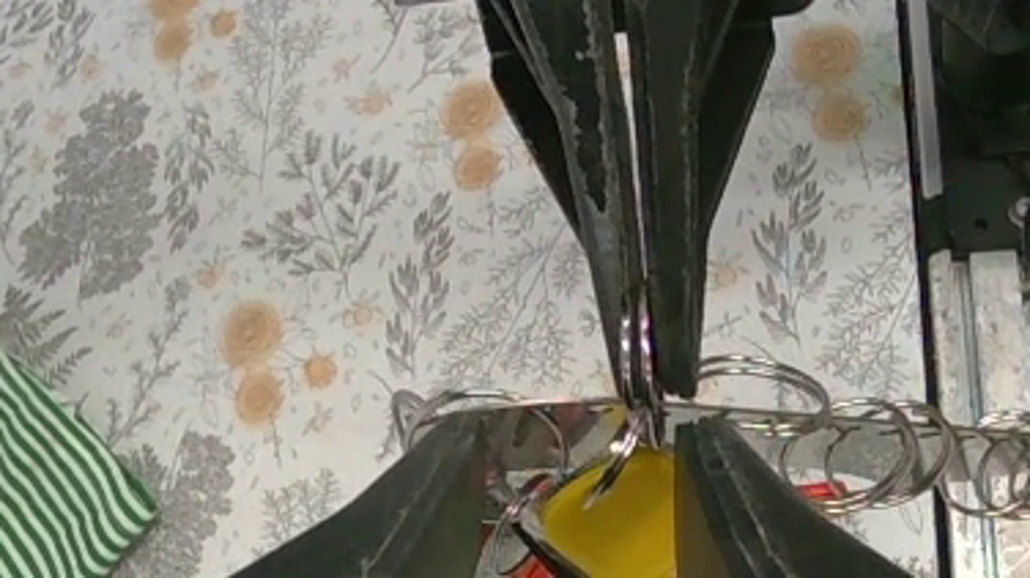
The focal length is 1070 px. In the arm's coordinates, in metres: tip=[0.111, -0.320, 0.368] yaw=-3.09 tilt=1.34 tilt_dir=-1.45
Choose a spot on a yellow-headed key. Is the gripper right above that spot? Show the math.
Yellow-headed key: pixel (620, 524)
Where the gripper would land: (587, 458)
Offset right in the image ≈ 0.003 m
Offset up in the image ≈ -0.008 m
Image right, in the arm's axes = (cos(yaw), sin(yaw)) = (cos(-3.09), sin(-3.09)) = (-0.999, -0.052)
Image up, in the arm's axes = (-sin(yaw), cos(yaw)) = (0.052, -0.999)
Move = offset right × image right + offset up × image up = 0.003 × (-0.999, -0.052) + (-0.008) × (0.052, -0.999) = (-0.003, 0.008) m
Target = tip + move = (0.111, -0.320) + (-0.003, 0.008) = (0.108, -0.312) m
Distance to move = √((-0.003)² + 0.008²) = 0.009 m
Lined up (within 0.02 m)? 0.009 < 0.02, so yes
